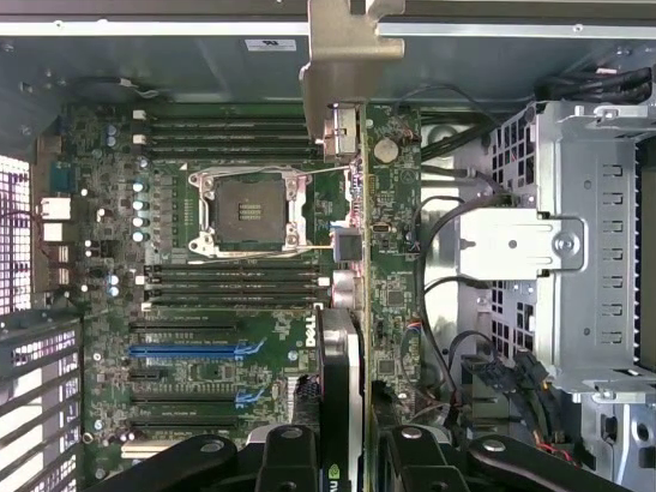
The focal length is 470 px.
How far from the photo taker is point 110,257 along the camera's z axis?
1.287ft

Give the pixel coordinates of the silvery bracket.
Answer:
(348, 45)

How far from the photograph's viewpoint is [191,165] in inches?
15.56

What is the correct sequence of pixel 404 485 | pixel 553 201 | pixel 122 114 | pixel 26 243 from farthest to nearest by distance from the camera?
pixel 122 114 → pixel 26 243 → pixel 553 201 → pixel 404 485

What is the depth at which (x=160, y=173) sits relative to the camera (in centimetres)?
39.5

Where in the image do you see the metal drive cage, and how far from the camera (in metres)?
[595,237], 0.321 metres

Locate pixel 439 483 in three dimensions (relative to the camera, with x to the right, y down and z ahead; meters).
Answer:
(0.020, 0.042, 0.083)

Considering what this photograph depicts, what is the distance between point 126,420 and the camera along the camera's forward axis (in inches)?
15.48

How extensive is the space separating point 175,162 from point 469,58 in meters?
0.24

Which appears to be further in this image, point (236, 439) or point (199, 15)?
point (236, 439)

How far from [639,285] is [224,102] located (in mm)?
342

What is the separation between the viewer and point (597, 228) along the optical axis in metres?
0.32

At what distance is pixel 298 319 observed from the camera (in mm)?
396

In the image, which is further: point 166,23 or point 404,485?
point 166,23

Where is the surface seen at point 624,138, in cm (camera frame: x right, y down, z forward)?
(19.9, -7.2, 31.7)

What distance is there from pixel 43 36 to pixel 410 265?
0.30 meters

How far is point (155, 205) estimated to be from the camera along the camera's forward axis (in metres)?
0.39

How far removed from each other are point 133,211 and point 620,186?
36.9cm

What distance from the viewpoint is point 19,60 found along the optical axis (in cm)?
29.1

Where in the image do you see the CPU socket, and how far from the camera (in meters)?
(244, 211), 0.394 meters
